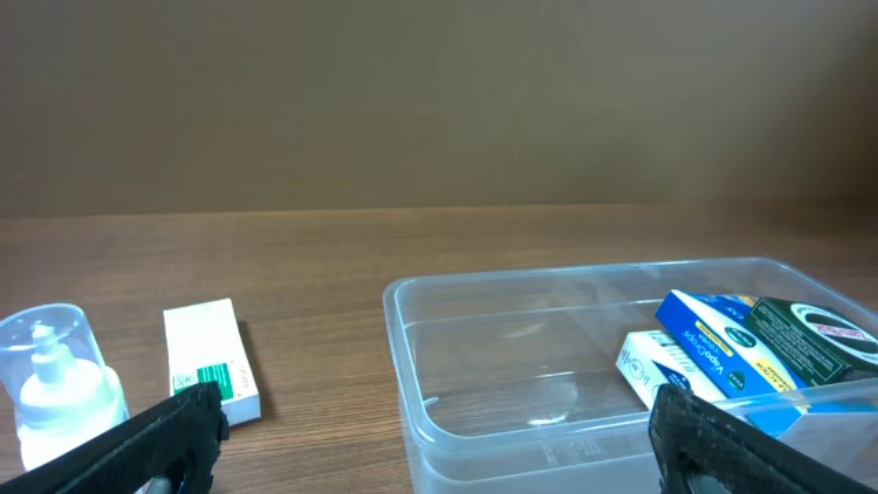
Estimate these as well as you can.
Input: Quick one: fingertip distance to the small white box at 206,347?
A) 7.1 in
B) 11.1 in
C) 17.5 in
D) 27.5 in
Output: B)
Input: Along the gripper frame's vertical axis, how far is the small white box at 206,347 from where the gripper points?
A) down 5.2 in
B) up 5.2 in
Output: A)
